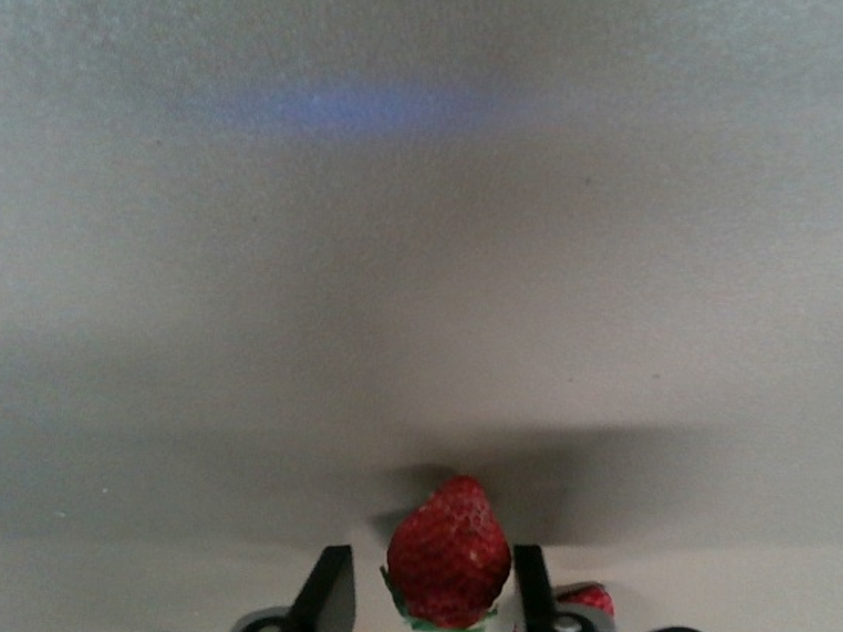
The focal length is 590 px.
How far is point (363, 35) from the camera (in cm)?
9.6
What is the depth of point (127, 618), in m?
0.20
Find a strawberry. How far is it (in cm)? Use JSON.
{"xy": [449, 560], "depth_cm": 13.9}
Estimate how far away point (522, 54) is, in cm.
9.6
